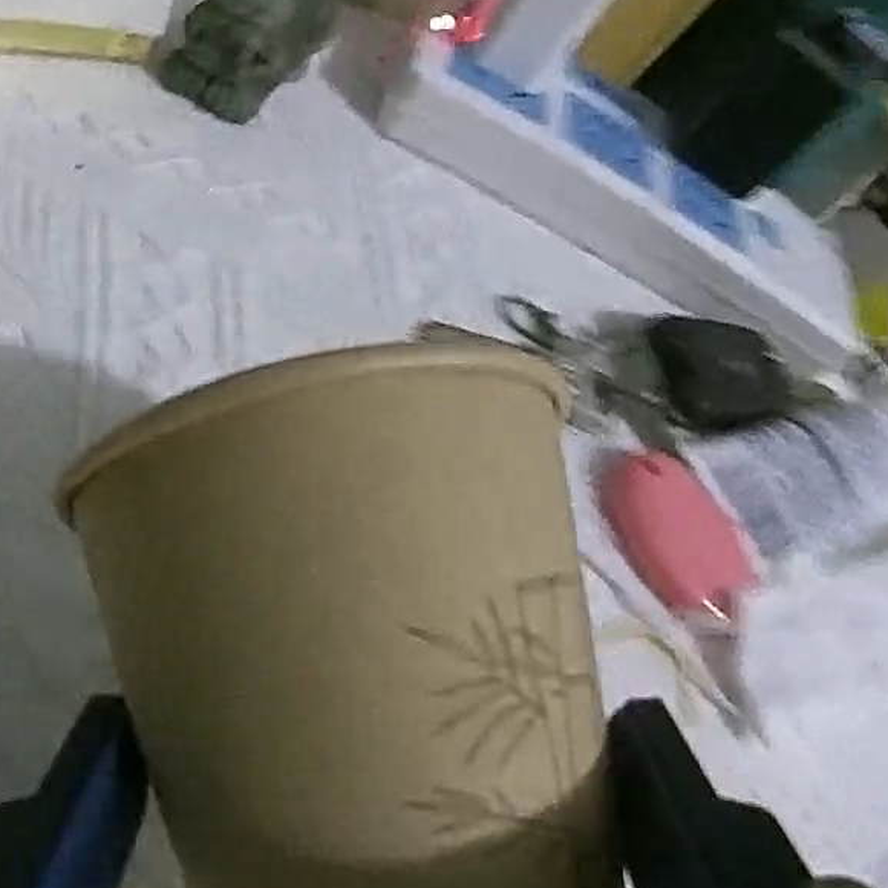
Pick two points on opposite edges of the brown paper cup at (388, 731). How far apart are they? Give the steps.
Real size: about 5.4 cm
Endpoints: (148, 761), (601, 706)
Size in pixels = sqrt((601 - 148)^2 + (761 - 706)^2) = 456 px
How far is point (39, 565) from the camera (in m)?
0.17
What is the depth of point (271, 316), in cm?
22.8
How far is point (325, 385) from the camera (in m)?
0.10
